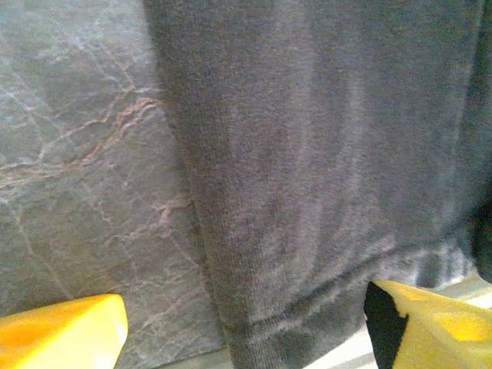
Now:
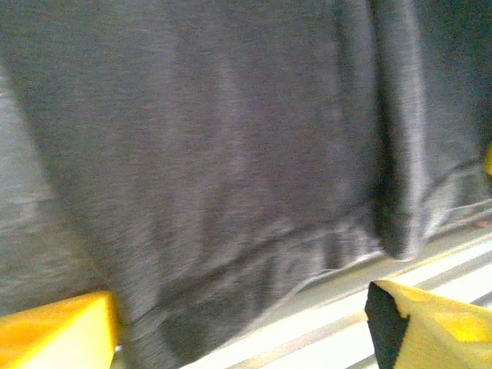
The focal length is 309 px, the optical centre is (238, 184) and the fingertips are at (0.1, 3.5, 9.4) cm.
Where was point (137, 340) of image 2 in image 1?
[253, 344]
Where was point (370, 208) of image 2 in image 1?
[471, 229]
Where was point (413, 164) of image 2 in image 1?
out of view
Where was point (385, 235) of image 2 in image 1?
[481, 258]
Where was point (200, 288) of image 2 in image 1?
[310, 301]
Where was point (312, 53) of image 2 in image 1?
[443, 76]
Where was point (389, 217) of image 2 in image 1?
[489, 240]
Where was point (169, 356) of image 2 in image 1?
[280, 362]
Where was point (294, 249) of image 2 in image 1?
[394, 266]
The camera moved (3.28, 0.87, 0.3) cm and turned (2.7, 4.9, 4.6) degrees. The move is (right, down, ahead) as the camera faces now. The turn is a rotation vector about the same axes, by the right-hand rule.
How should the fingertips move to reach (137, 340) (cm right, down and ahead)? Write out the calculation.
Match in image 1: (253, 344)
Lens distortion: small
Corrected for the turn = (253, 344) rotated by (-2.7, -4.9, -4.6) degrees = (240, 362)
Shift in x = 240 − 137 = 103 px
Pixels from centre = 240 − 238 = 2 px
Depth = (focal length × move right − pixels from centre × move ahead) ÷ shift = (309 × 3.28 − 2 × 0.3) ÷ 103 = (1013.52 − 0.6) ÷ 103 = 1012.92 ÷ 103 = 9.8 cm
Right of the camera = (x − centre x) × depth ÷ focal length = (137 − 238) × 9.8 ÷ 309 = -3.2 cm
Down from the camera = (y − centre y) × depth ÷ focal length = (340 − 184) × 9.8 ÷ 309 = 4.9 cm
From the fingertips = (right, down, depth) − fingertips = (-3.2, 4.9, 9.8) − (0.1, 3.5, 9.4) = (-3.3, 1.4, 0.4) cm
Between the fingers? maybe
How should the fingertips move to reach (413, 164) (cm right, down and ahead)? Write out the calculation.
Match in image 1: out of view, so can't triangulate
Estimated depth ≈ 13.1 cm
Right of the camera = (x − centre x) × depth ÷ focal length = (413 − 238) × 13.1 ÷ 309 = 7.4 cm
Down from the camera = (y − centre y) × depth ÷ focal length = (164 − 184) × 13.1 ÷ 309 = -0.8 cm
From the fingertips = (right, down, depth) − fingertips = (7.4, -0.8, 13.1) − (0.1, 3.5, 9.4) = (7.3, -4.3, 3.7) cm
Between the fingers? no
